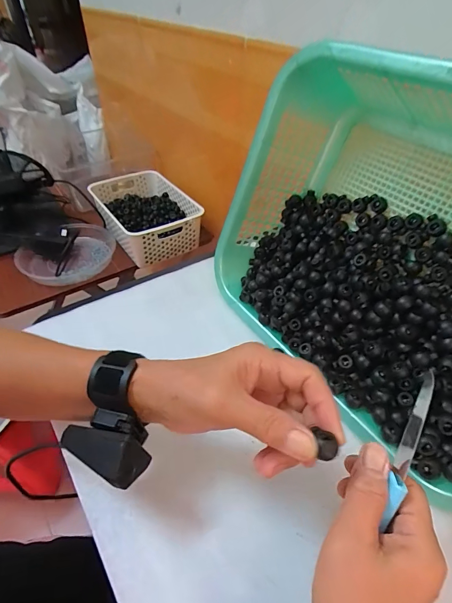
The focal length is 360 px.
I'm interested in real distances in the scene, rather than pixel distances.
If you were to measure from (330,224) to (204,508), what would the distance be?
34.2cm

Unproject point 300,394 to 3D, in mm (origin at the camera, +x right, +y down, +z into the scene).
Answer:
(53, 66, 252)

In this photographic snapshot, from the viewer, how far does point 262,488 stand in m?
0.304

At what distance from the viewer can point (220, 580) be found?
0.875 ft

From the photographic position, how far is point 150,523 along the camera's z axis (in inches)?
11.47

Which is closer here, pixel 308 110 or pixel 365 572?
pixel 365 572

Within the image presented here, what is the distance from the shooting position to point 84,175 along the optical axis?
1.290 meters

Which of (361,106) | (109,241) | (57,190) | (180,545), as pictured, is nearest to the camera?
(180,545)

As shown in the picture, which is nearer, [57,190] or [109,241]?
[109,241]

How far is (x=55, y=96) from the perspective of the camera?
1.700 m

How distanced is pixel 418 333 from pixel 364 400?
0.084 meters

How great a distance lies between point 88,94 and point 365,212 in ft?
5.680

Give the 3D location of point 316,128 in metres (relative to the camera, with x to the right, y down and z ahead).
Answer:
(0.110, -0.208, 0.431)

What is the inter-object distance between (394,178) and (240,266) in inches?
8.37

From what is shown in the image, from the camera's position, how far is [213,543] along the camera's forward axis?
0.282 metres

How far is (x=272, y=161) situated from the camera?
1.444 feet

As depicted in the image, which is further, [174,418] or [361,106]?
[361,106]

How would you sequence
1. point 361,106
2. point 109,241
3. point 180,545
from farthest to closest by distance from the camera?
point 109,241 > point 361,106 > point 180,545

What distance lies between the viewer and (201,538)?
0.931 ft

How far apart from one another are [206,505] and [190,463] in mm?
37

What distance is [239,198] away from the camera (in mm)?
463

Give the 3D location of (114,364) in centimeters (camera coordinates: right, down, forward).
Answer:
(-8.5, 4.8, 27.2)

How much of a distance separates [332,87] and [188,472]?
1.348 ft
